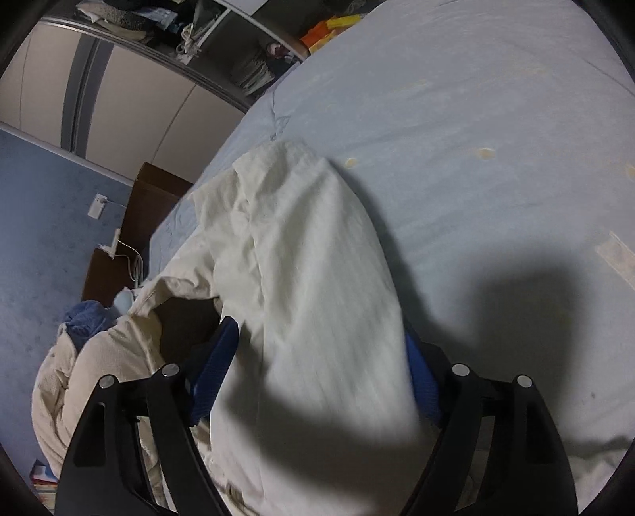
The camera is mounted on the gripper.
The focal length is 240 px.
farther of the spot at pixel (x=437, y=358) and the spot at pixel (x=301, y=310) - the spot at pixel (x=301, y=310)
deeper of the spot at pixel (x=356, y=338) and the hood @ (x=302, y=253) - the hood @ (x=302, y=253)
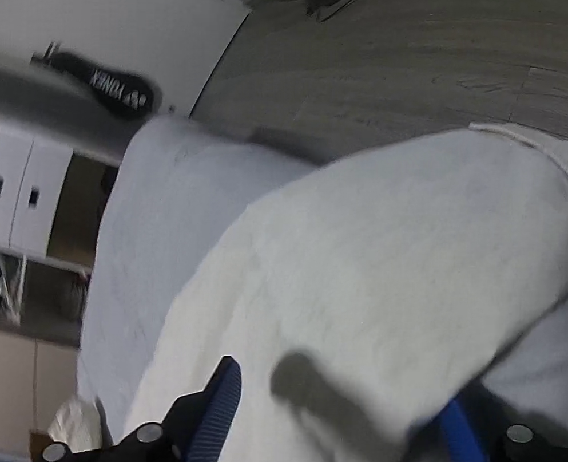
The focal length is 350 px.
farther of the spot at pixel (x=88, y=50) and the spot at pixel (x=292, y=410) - the spot at pixel (x=88, y=50)
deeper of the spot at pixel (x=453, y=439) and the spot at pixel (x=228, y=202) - the spot at pixel (x=228, y=202)
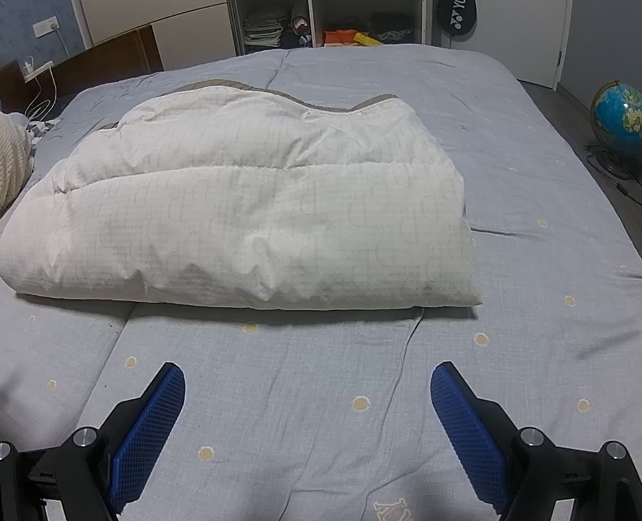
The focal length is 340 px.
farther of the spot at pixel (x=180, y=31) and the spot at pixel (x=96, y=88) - the spot at pixel (x=180, y=31)
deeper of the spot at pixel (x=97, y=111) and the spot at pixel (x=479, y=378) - the spot at pixel (x=97, y=111)
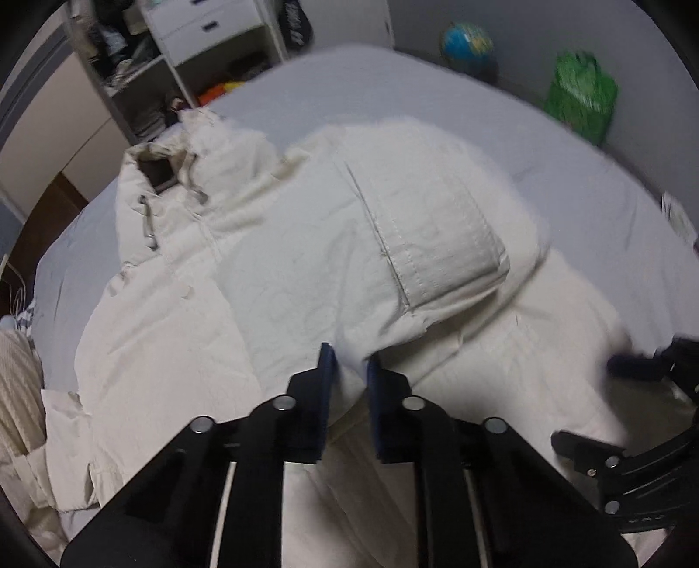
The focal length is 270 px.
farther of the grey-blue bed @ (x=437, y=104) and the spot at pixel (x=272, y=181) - the grey-blue bed @ (x=437, y=104)
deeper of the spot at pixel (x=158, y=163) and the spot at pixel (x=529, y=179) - the spot at pixel (x=158, y=163)
